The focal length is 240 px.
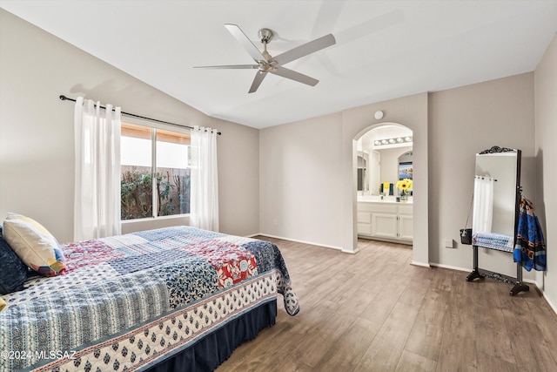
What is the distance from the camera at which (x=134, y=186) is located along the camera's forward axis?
366 cm

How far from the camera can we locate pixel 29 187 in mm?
2656

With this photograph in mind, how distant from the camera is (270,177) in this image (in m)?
5.40

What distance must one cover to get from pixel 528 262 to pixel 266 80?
3595mm

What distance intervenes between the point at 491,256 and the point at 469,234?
400 mm

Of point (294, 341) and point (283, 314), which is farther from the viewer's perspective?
point (283, 314)

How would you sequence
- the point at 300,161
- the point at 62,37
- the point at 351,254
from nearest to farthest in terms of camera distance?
the point at 62,37 < the point at 351,254 < the point at 300,161

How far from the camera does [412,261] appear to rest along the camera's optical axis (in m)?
3.48

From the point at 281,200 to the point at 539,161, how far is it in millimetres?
3876

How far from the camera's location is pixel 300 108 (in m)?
4.14

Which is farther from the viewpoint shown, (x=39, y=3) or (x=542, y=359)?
(x=39, y=3)

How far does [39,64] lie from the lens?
107 inches

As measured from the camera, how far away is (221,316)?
162cm

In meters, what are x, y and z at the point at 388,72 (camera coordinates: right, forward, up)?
(1.33, 2.85, 1.37)

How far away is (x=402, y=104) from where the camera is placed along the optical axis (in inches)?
140

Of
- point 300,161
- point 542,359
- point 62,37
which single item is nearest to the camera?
point 542,359

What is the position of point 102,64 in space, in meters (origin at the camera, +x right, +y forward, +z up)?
(-2.37, 3.17, 1.64)

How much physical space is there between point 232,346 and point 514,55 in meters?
3.83

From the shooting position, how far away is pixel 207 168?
430 cm

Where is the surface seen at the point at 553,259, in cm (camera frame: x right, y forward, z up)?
(259, 222, -69)

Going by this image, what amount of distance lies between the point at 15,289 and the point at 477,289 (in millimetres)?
3932

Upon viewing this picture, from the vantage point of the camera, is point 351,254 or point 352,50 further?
point 351,254

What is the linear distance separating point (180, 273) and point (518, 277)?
346 cm
